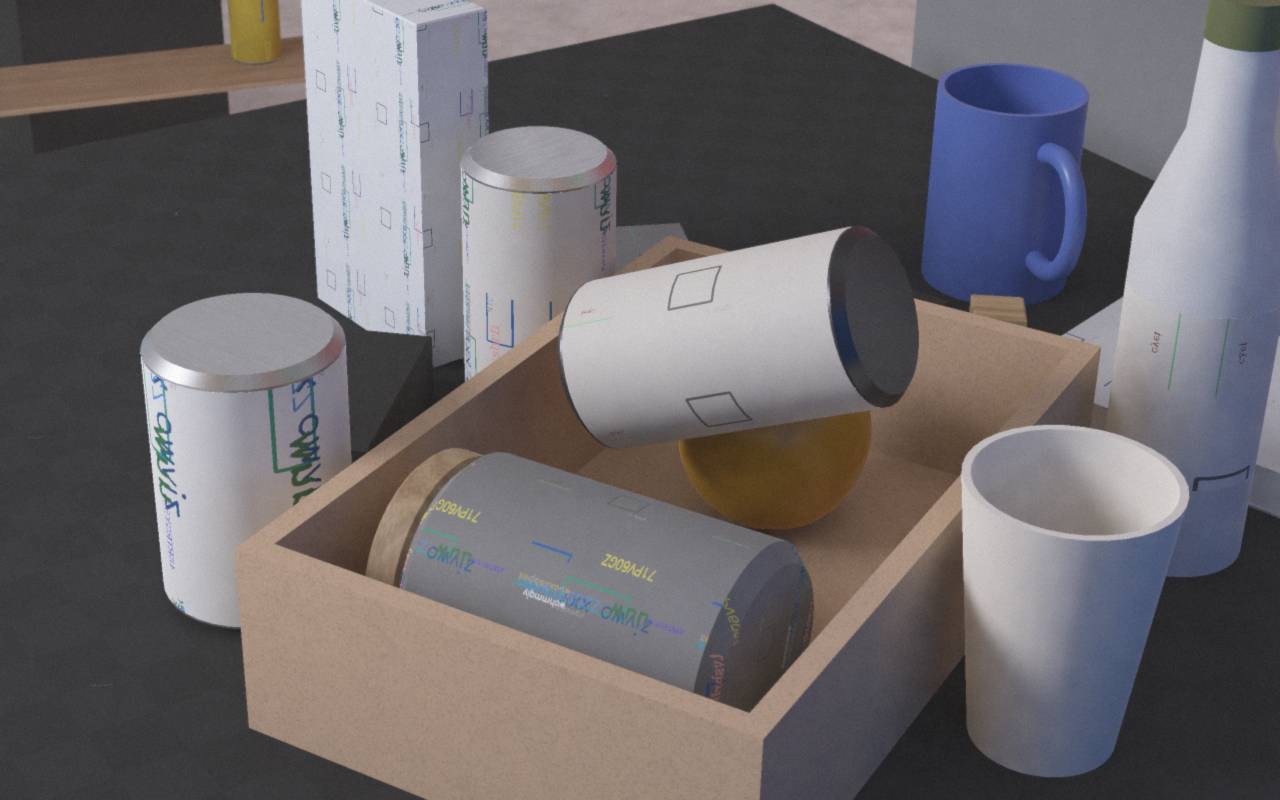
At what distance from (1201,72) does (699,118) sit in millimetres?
526

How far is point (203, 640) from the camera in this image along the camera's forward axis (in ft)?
2.69

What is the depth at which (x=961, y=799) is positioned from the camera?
0.75m

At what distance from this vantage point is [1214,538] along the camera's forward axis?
866mm

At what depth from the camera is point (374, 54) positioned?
0.96 m

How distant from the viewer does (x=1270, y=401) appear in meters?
0.96

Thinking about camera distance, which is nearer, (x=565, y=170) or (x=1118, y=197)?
(x=565, y=170)

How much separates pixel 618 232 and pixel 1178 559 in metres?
0.34

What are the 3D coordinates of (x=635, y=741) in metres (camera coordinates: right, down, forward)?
(-0.001, 0.106, 0.680)

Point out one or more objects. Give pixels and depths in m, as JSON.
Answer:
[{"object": "box", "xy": [394, 158], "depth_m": 0.977}]

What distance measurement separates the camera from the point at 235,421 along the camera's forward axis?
77.7 cm

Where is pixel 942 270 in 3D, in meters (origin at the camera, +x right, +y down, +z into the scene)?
(0.151, -0.064, 1.090)

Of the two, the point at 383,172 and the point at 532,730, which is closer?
the point at 532,730

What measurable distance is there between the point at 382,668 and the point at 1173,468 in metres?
0.27

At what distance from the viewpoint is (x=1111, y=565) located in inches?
27.79

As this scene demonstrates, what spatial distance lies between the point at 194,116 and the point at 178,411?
251.6 centimetres

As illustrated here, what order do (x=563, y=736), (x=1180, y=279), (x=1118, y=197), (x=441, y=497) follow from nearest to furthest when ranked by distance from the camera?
(x=563, y=736) < (x=441, y=497) < (x=1180, y=279) < (x=1118, y=197)

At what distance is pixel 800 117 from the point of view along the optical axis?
130.0cm
